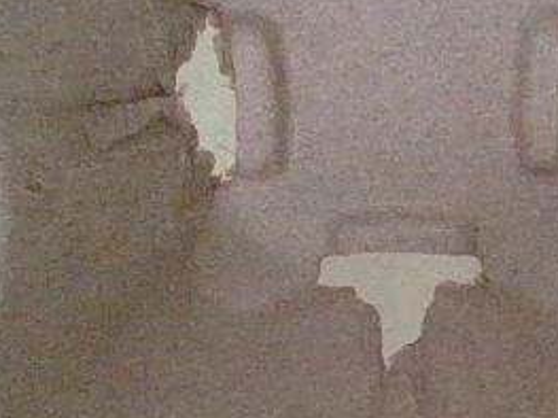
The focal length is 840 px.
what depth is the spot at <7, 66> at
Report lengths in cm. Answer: 8.1 centimetres.
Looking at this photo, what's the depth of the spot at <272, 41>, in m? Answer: 0.109 metres.
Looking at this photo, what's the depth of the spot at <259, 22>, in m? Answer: 0.108 metres.
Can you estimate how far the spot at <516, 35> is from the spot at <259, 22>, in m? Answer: 0.032 metres.
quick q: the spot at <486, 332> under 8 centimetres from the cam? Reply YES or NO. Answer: NO.
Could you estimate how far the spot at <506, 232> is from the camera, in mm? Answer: 110 millimetres.
